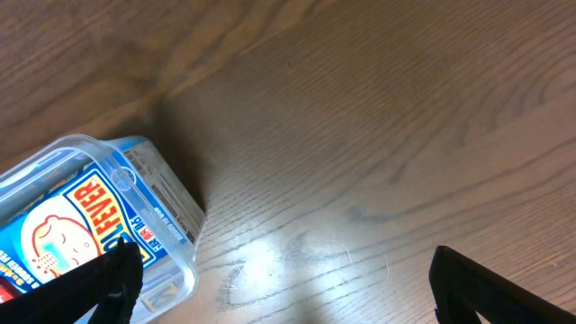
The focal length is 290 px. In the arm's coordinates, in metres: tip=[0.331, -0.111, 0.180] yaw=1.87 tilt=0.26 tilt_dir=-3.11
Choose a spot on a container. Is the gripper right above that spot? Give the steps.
Container: pixel (86, 172)
Spot straight below the gripper: (272, 160)
Error right in the image: about -0.147 m
Error up in the image: about 0.000 m
Image right, in the arm's axes = (cos(yaw), sin(yaw)) = (cos(1.87), sin(1.87)) = (-0.295, 0.956)
Image up, in the arm's axes = (-sin(yaw), cos(yaw)) = (-0.956, -0.295)
Move = error right * image right + error up * image up = -0.147 * (-0.295, 0.956) + 0.000 * (-0.956, -0.295) = (0.043, -0.141) m
New position = tip + move = (0.331, -0.111) + (0.043, -0.141) = (0.374, -0.252) m
Length of the move = sqrt(0.043^2 + (-0.141)^2) = 0.147 m
Lined up (within 0.02 m)? 0.147 >= 0.02, so no
